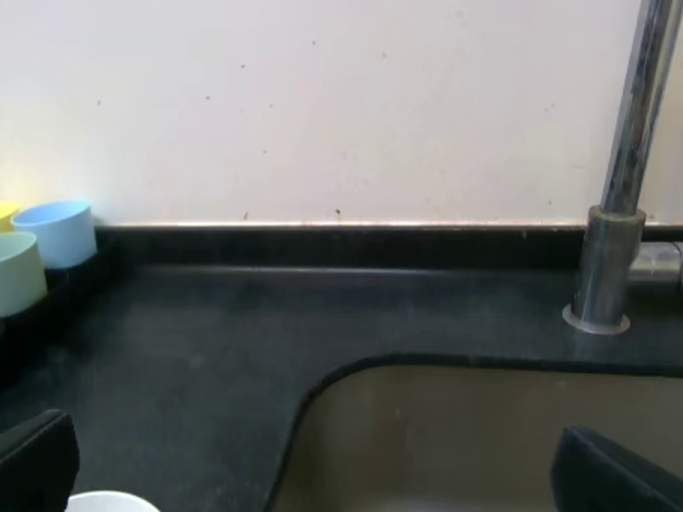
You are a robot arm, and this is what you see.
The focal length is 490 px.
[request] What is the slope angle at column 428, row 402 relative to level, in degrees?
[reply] 1°
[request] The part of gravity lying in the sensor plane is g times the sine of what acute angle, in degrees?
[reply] 65°
